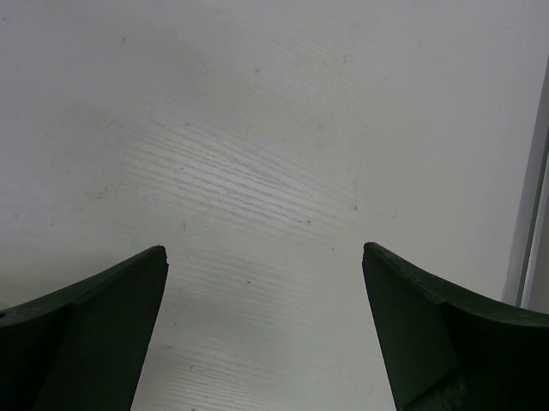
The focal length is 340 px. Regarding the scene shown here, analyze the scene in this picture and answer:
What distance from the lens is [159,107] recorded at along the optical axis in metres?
0.212

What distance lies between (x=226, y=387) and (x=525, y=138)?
0.356 m

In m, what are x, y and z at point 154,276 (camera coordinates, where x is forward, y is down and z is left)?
(0.134, 0.027, 0.048)

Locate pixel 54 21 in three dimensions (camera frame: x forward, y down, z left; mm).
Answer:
(194, -108, 128)

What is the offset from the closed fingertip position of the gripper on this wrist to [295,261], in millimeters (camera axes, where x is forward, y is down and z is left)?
(90, 19, -19)

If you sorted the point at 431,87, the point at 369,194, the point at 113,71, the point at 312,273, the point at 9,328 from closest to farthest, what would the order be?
the point at 9,328
the point at 113,71
the point at 312,273
the point at 369,194
the point at 431,87

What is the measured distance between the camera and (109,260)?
0.649 ft

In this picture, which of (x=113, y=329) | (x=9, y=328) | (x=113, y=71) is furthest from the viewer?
(x=113, y=71)

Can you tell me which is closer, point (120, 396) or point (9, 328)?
point (9, 328)

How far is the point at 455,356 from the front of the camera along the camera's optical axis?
0.238 ft

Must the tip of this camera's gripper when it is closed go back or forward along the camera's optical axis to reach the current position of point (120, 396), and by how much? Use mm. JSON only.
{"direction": "back", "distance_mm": 45}

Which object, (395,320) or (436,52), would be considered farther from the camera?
(436,52)

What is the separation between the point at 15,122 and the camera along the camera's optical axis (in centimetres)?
18.5

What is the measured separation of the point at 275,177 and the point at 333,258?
2.88 inches

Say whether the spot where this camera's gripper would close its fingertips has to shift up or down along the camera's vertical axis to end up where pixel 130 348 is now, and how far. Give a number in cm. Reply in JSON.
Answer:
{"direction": "down", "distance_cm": 2.8}

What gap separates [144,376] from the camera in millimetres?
201

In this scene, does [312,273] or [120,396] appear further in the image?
[312,273]

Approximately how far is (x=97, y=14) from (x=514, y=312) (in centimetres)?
24.9

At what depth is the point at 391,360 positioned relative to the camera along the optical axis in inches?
4.46

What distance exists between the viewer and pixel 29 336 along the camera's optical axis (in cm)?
6.7

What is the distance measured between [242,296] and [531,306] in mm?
312

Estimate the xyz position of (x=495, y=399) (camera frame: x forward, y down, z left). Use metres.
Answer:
(0.064, 0.036, -0.042)

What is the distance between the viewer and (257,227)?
231 mm

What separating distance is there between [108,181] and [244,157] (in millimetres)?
85

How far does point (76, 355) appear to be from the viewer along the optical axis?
0.082 meters

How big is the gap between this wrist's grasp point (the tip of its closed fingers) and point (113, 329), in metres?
0.067

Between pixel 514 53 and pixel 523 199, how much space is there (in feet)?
0.479
